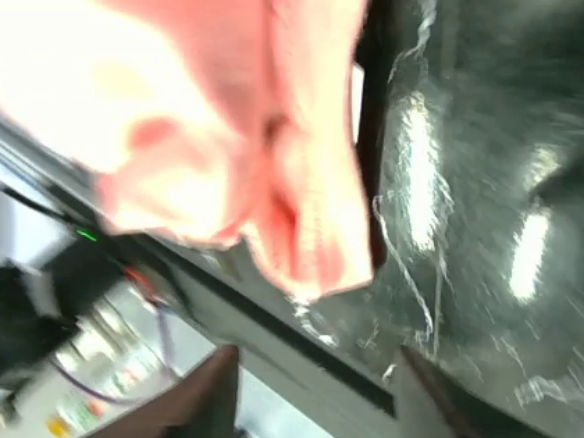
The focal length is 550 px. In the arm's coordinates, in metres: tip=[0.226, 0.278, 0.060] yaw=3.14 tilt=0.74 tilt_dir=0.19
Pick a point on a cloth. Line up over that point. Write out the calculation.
Cloth: at (182, 70)
Where the gripper would land: (422, 247)
Error right in the image ≈ -0.048 m
Error up in the image ≈ 0.061 m
Image right, in the arm's axes = (cos(yaw), sin(yaw)) = (cos(3.14), sin(3.14)) = (-1.000, 0.002)
Image up, in the arm's axes = (-sin(yaw), cos(yaw)) = (-0.002, -1.000)
Move = error right × image right + error up × image up = -0.048 × (-1.000, 0.002) + 0.061 × (-0.002, -1.000) = (0.048, -0.061) m
Goal = tip + move = (0.226, 0.278) + (0.048, -0.061) = (0.274, 0.217) m
Length of the move = √(0.048² + (-0.061)²) = 0.078 m
Lined up before the move (within 0.02 m)? 0.078 ≥ 0.02, so no
